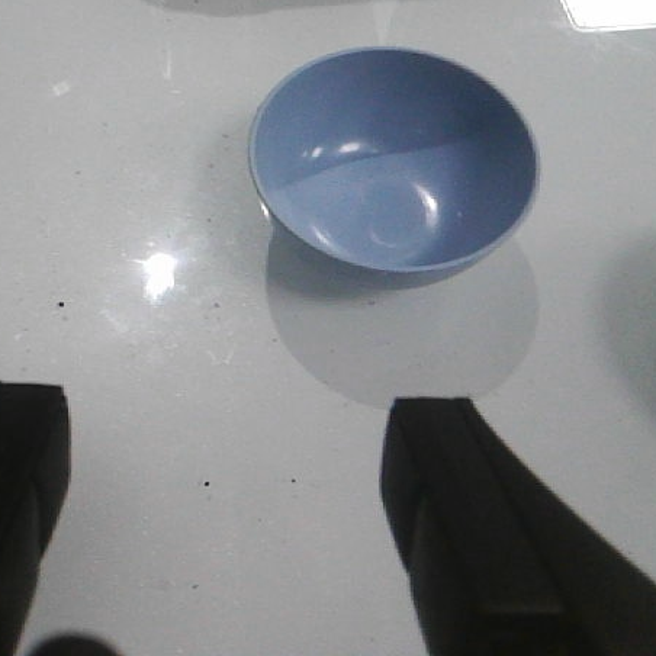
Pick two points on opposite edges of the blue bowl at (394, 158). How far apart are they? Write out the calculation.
Actual size: about 13.0 cm
Edges: (248, 147), (536, 174)
Size in the image = sqrt((536 - 248)^2 + (174 - 147)^2) = 289 px
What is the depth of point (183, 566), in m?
0.30
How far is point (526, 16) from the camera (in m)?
0.45
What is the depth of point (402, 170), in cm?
38.8
